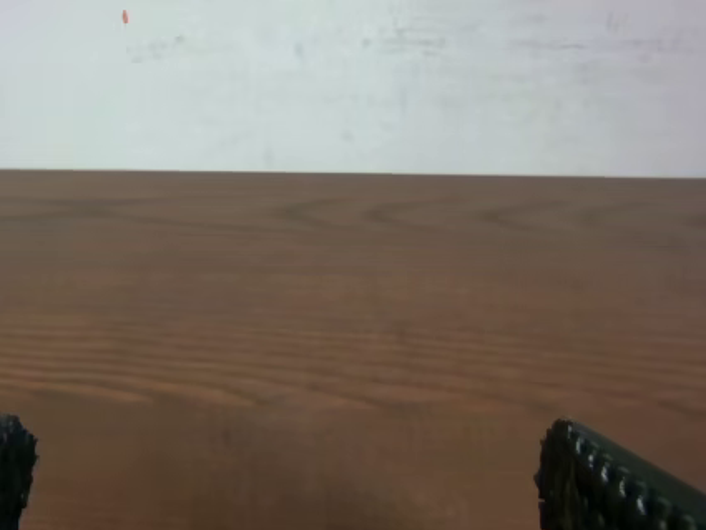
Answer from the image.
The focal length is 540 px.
<question>Looking at this photo, what's the depth of the spot at (x=353, y=120)?
(A) 321 millimeters
(B) 175 millimeters
(C) 586 millimeters</question>
<answer>C</answer>
<question>How far is the spot at (x=95, y=215) from where the picture was taken?
(A) 1474 millimeters
(B) 2521 millimeters
(C) 503 millimeters
(D) 861 millimeters</question>
<answer>C</answer>
<question>What is the depth value of the spot at (x=147, y=351)?
(A) 348 millimeters
(B) 586 millimeters</question>
<answer>A</answer>
<question>How far back from the lens is the spot at (x=650, y=92)?
(A) 592 millimeters
(B) 975 millimeters
(C) 1608 millimeters</question>
<answer>A</answer>
<question>whether the spot at (x=338, y=348) is farther from the viewer than the spot at (x=477, y=426)
(A) No
(B) Yes</question>
<answer>B</answer>
<question>For the log: distance between the spot at (x=477, y=426) and the spot at (x=650, y=92)?
(A) 252 millimeters
(B) 452 millimeters
(C) 141 millimeters
(D) 808 millimeters</question>
<answer>B</answer>
<question>So how far away from us is the spot at (x=643, y=432) in this picture?
(A) 473 millimeters
(B) 151 millimeters
(C) 221 millimeters
(D) 323 millimeters</question>
<answer>D</answer>
